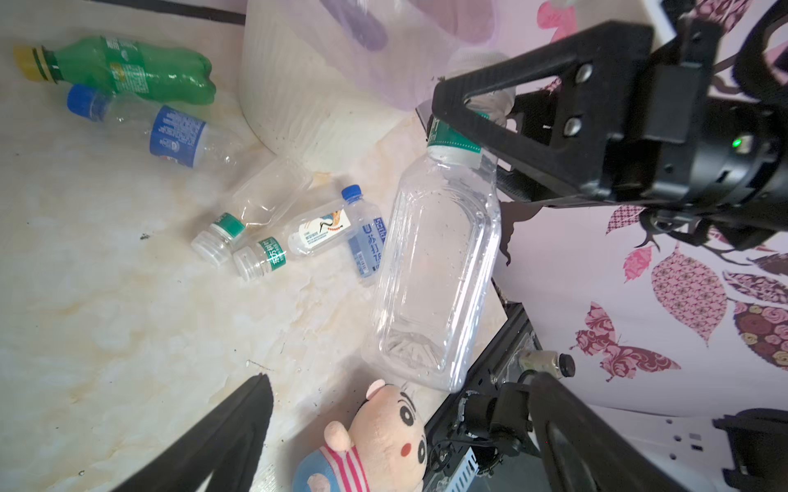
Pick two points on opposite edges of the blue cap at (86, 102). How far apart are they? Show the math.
True size ≈ 2.9 cm
Opposite edges: (82, 116), (92, 88)
Apparent size = √((92 − 82)² + (116 − 88)²) = 30 px
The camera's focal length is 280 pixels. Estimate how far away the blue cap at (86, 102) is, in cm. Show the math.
Distance = focal length × true size / apparent size = 280 × 2.9 / 30 = 27.1 cm
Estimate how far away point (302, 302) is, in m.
0.40
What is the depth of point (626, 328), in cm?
57.8
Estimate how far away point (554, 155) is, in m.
0.12
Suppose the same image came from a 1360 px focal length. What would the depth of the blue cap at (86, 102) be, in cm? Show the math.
Distance = focal length × true size / apparent size = 1360 × 2.9 / 30 = 131.5 cm
